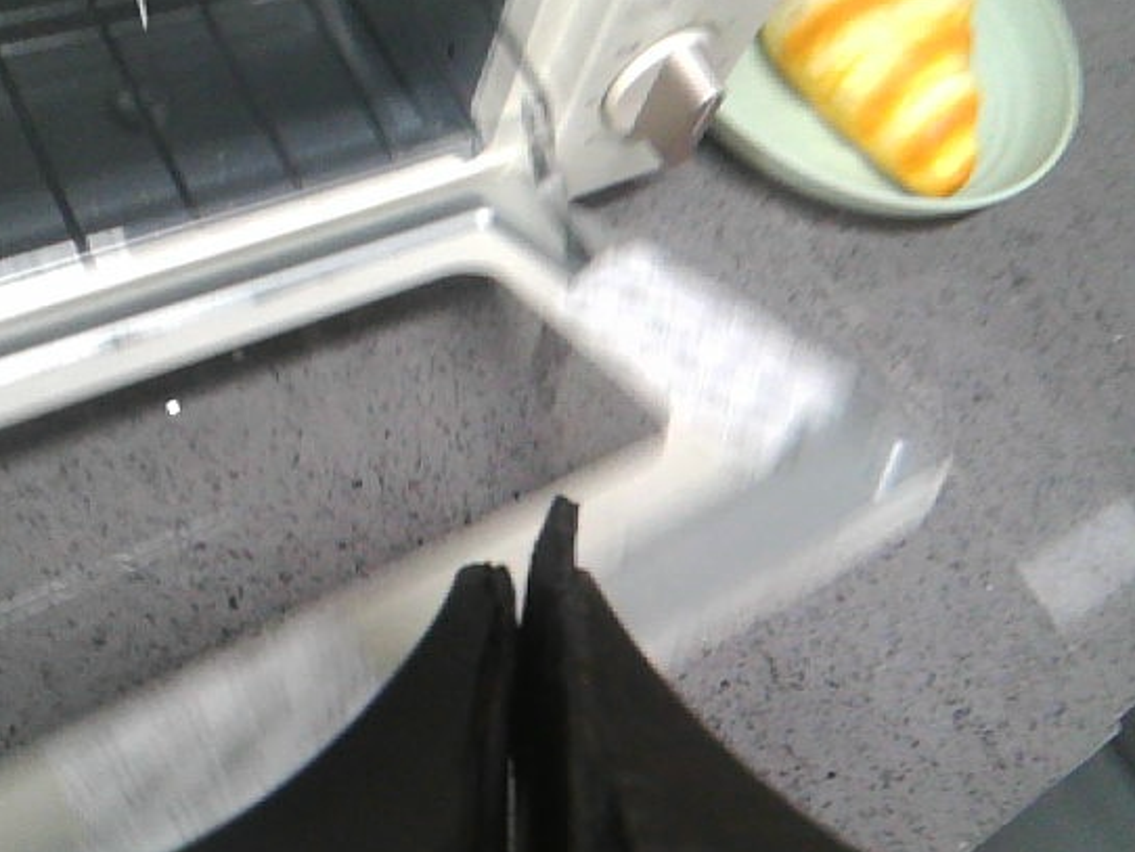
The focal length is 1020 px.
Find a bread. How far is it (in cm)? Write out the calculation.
Pixel: (865, 32)
Opposite edges: (786, 75), (972, 75)
Size in the image = 972 - 786 = 186 px
Physical size ~ 6.8 cm
Depth = focal length * physical size / size in the image = 1020 * 6.8 / 186 = 37.3 cm
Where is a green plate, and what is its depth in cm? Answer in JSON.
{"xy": [1025, 59], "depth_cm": 44.3}
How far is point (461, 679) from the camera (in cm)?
9.2
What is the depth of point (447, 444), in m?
0.312
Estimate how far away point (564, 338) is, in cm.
33.9
